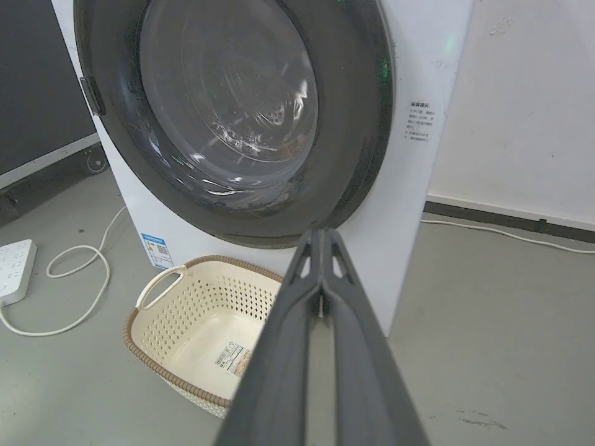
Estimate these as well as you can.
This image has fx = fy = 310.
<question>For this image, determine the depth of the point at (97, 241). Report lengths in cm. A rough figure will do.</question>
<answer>95 centimeters</answer>
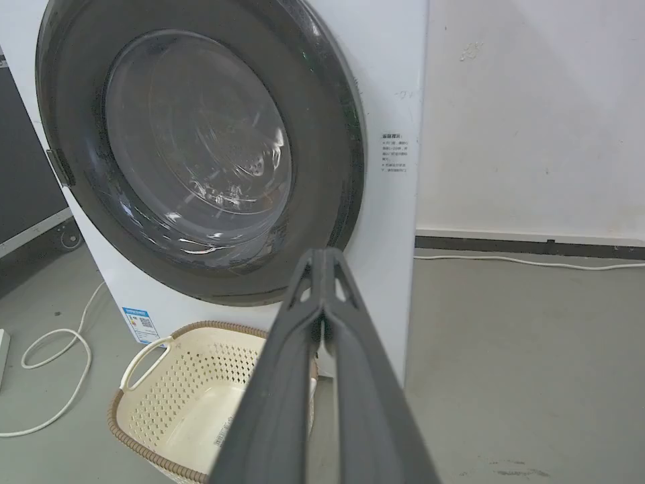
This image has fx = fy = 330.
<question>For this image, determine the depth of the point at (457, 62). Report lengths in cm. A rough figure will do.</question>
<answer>78 centimeters</answer>
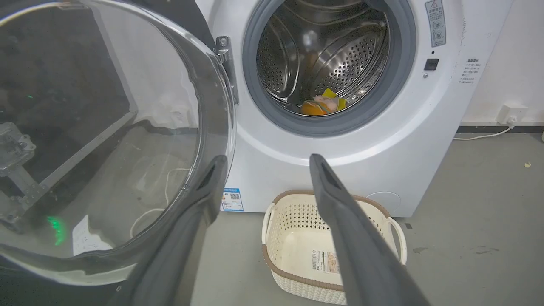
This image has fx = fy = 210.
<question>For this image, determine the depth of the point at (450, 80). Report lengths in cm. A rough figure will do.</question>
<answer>39 centimeters</answer>
